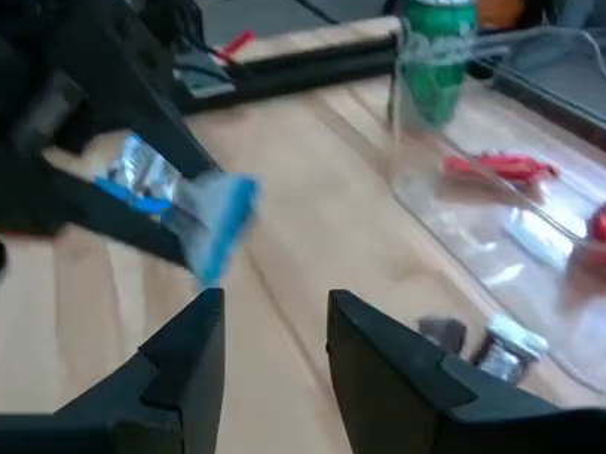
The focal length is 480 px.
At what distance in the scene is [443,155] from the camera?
0.470 m

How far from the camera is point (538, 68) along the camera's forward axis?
542mm

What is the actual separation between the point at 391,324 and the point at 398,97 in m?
0.421

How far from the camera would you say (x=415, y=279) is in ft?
1.132

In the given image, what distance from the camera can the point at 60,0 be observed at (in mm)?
148

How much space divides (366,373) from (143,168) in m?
0.387

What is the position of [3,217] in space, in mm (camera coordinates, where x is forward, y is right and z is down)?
(146, -97, -3)

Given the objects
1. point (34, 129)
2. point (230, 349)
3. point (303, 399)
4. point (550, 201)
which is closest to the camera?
point (34, 129)

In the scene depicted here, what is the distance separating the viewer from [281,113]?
53.1 cm

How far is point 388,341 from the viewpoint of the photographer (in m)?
0.081

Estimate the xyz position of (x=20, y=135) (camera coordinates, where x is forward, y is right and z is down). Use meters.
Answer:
(0.156, -0.097, -0.032)

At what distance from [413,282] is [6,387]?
0.267 meters

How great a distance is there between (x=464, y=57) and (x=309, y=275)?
25.0 centimetres

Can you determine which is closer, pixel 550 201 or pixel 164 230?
pixel 164 230

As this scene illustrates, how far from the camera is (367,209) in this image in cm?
40.4

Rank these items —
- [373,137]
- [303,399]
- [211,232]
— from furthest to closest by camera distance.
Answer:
[373,137] → [303,399] → [211,232]

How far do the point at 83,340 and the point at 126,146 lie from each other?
21.0 centimetres

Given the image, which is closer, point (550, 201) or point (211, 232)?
point (211, 232)

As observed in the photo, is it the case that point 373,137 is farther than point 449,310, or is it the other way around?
point 373,137

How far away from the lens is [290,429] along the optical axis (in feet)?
0.843

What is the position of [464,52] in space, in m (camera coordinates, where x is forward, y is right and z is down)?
(0.444, 0.139, -0.152)

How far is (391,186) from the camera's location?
428 mm

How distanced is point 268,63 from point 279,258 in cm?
32.9
